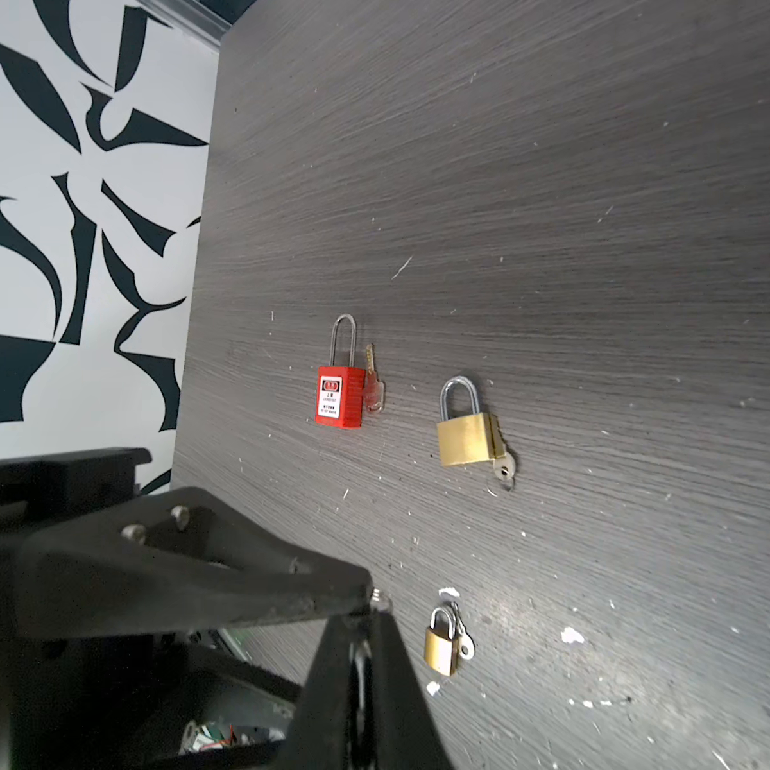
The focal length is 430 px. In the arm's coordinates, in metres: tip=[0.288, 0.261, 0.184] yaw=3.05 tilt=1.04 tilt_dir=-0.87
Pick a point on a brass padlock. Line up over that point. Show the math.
Brass padlock: pixel (437, 645)
Where the gripper would land: (635, 547)
Gap right in the image ≈ -0.114 m
Gap up in the image ≈ -0.066 m
Image right, in the arm's axes = (cos(yaw), sin(yaw)) = (cos(3.05), sin(3.05)) = (-0.996, 0.091)
Image up, in the arm's axes = (-sin(yaw), cos(yaw)) = (-0.091, -0.996)
Move = gap right × image right + gap up × image up = -0.114 × (-0.996, 0.091) + (-0.066) × (-0.091, -0.996) = (0.120, 0.055) m
Goal = tip + move = (0.288, 0.261) + (0.120, 0.055) = (0.408, 0.316) m
Length of the move = √(0.120² + 0.055²) = 0.132 m
Already lined up (within 0.02 m)? 0.132 ≥ 0.02, so no
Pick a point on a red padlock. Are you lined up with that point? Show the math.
Red padlock: pixel (339, 380)
Where the gripper would land: (635, 547)
Gap right in the image ≈ -0.189 m
Gap up in the image ≈ 0.101 m
Image right, in the arm's axes = (cos(yaw), sin(yaw)) = (cos(3.05), sin(3.05)) = (-0.996, 0.091)
Image up, in the arm's axes = (-sin(yaw), cos(yaw)) = (-0.091, -0.996)
Move = gap right × image right + gap up × image up = -0.189 × (-0.996, 0.091) + 0.101 × (-0.091, -0.996) = (0.179, -0.118) m
Goal = tip + move = (0.288, 0.261) + (0.179, -0.118) = (0.467, 0.143) m
Length of the move = √(0.179² + (-0.118)²) = 0.214 m
Lined up (within 0.02 m)? 0.214 ≥ 0.02, so no
